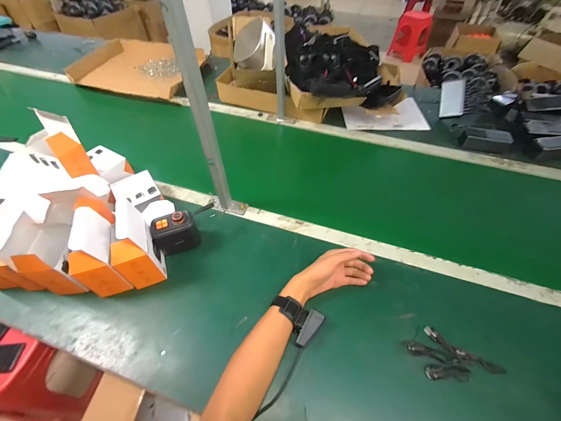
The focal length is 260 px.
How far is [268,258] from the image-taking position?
2.000 ft

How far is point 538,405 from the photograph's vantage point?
16.22 inches

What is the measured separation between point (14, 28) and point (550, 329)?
2452 millimetres

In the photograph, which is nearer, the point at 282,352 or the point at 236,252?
the point at 282,352

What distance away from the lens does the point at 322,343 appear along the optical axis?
0.494m

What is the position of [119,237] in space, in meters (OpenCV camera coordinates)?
(-0.272, 0.045, 0.439)

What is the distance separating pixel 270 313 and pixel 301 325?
6.1 cm

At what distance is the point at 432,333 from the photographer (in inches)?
19.12

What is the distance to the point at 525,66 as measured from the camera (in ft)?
5.951

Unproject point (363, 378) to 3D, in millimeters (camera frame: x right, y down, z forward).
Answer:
(151, 304, 470)

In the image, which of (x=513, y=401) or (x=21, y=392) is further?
(x=21, y=392)

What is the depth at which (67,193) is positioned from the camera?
20.28 inches

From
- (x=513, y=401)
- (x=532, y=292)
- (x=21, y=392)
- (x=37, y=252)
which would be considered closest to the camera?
(x=513, y=401)

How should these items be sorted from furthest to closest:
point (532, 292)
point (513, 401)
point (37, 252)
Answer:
point (532, 292), point (37, 252), point (513, 401)

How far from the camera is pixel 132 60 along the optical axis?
1.190 metres

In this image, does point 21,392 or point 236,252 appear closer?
point 236,252

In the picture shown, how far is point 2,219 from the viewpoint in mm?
462

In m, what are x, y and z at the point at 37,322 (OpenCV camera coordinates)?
(-0.475, 0.218, 0.507)

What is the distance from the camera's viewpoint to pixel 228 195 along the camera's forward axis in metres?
0.662

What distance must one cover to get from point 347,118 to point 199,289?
726 mm

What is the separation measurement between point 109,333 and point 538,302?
0.853 m

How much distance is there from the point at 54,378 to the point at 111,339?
0.884 m

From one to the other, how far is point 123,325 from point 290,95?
2.576ft
